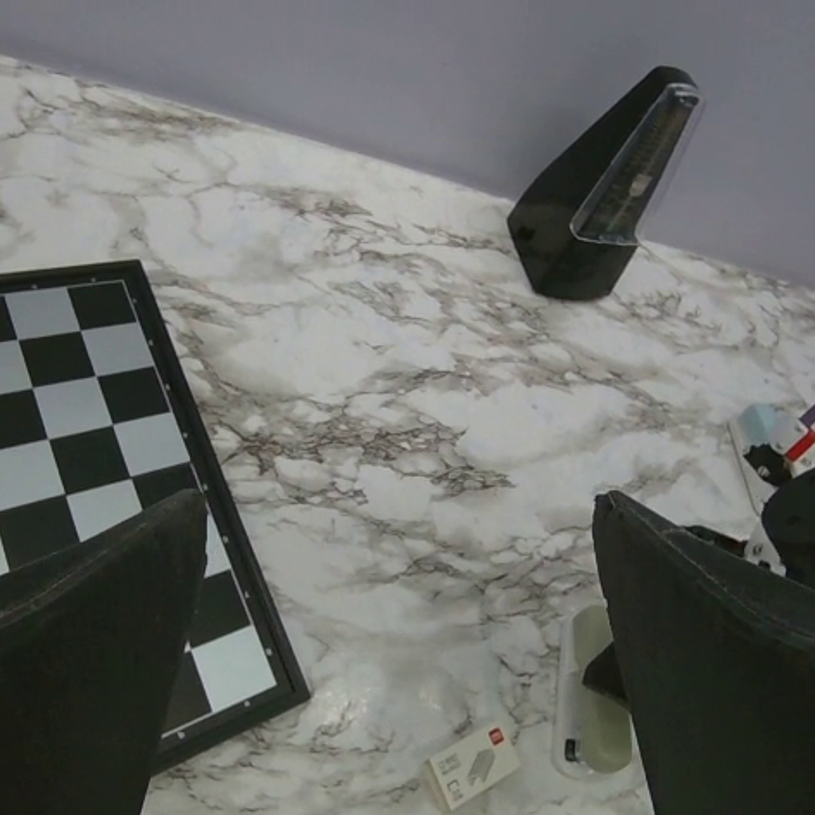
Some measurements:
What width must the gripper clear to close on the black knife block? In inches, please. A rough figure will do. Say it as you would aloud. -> four inches
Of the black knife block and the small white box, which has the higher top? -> the black knife block
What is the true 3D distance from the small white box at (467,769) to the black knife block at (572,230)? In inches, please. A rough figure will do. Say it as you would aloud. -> seventeen inches
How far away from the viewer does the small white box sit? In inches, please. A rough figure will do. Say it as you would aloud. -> sixteen inches
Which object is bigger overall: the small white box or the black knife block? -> the black knife block
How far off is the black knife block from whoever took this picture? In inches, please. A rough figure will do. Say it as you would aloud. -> twenty-four inches
